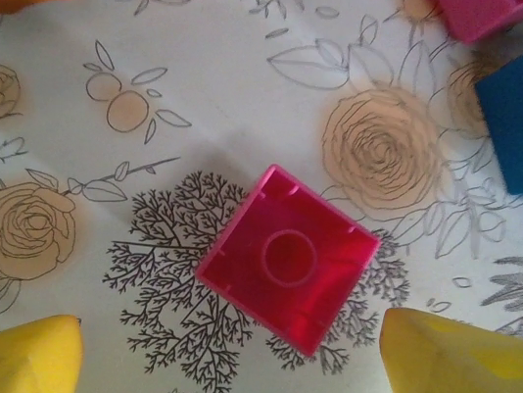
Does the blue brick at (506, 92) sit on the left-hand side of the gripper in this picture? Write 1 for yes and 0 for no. 0
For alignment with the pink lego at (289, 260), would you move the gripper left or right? Right.
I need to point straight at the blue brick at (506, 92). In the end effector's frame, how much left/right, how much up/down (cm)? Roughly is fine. Right 8 cm, then up 5 cm.
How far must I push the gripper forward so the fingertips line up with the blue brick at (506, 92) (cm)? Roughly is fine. Roughly 5 cm.
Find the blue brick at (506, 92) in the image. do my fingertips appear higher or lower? Lower.
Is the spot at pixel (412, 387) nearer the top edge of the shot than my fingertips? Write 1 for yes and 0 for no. 0.
